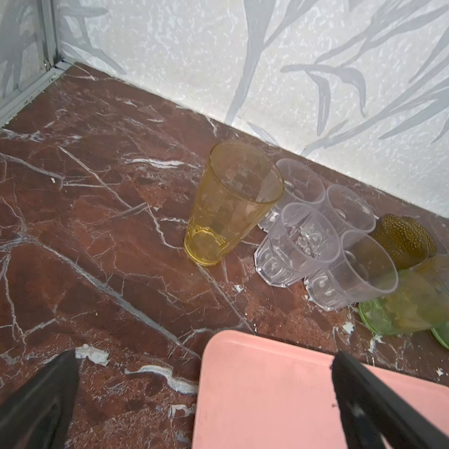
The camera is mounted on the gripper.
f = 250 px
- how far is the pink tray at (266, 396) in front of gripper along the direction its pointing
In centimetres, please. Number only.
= 10.3
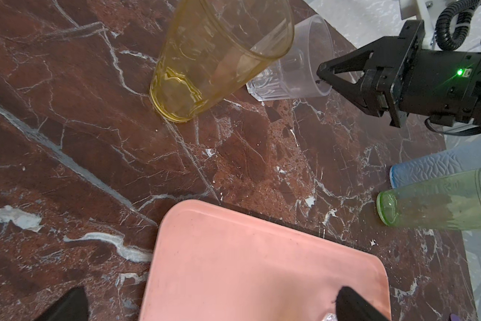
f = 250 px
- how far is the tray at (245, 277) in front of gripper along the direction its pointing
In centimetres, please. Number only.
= 12.9
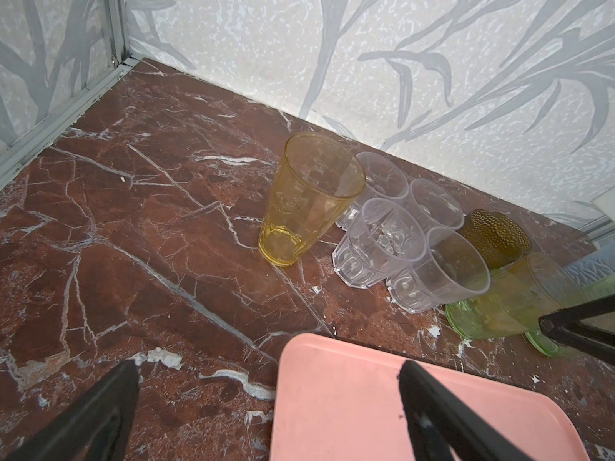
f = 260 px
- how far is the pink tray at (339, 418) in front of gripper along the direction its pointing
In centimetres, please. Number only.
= 8.7
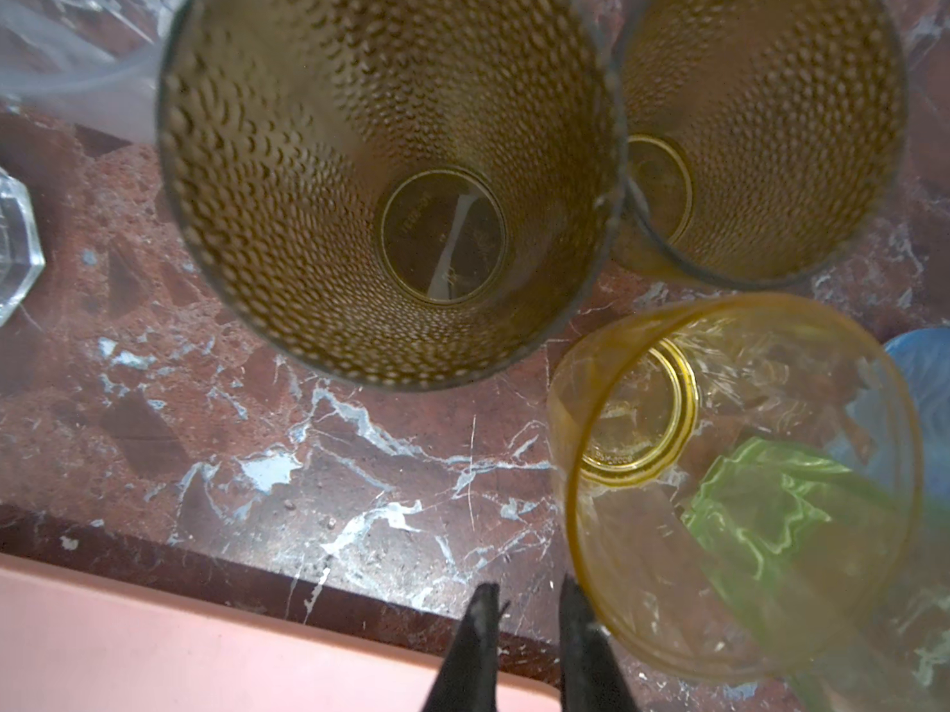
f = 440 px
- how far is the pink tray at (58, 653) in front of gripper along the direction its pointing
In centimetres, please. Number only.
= 4.1
